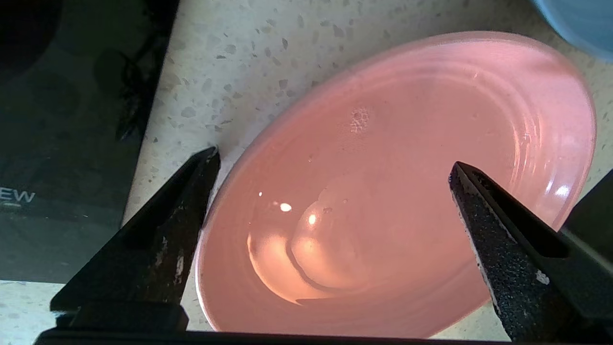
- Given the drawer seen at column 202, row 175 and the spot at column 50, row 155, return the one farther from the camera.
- Not in view
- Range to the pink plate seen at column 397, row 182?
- 15.8 cm
